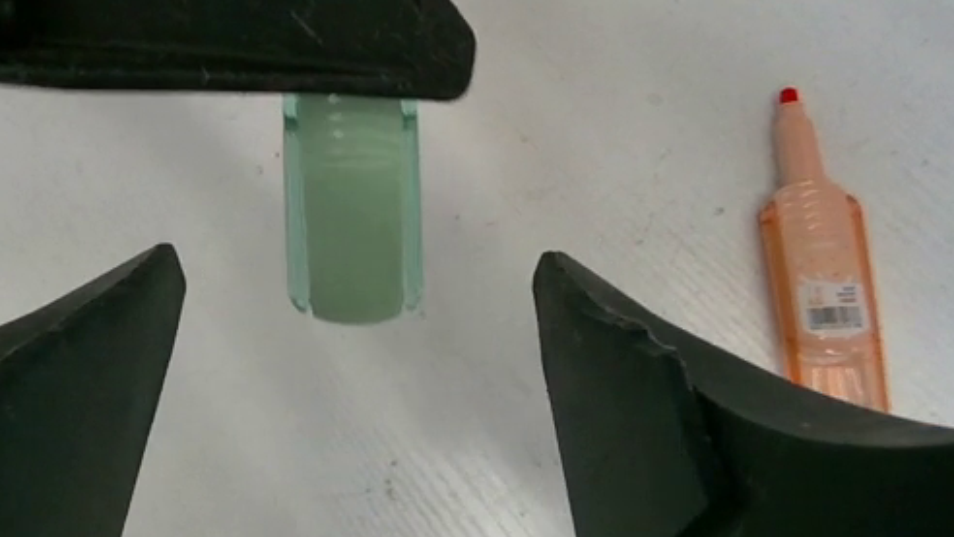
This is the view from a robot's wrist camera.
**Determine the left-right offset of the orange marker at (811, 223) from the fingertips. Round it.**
13 cm to the right

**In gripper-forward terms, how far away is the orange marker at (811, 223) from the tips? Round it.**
5 cm

